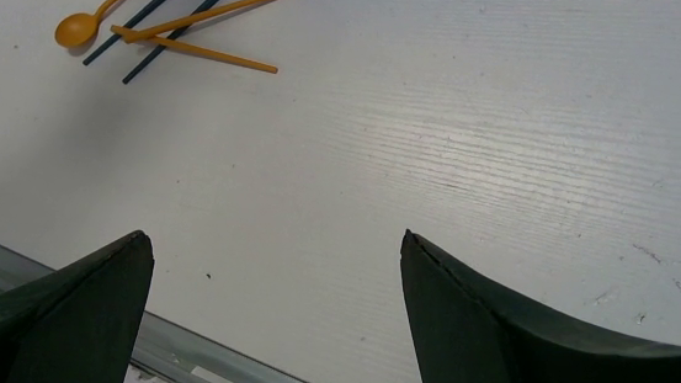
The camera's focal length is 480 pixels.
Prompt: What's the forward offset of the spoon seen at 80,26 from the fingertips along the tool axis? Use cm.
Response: 35.7 cm.

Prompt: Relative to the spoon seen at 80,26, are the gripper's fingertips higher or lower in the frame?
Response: Lower.

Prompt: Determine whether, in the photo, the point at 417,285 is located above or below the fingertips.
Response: Below.

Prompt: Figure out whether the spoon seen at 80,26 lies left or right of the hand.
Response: Left.

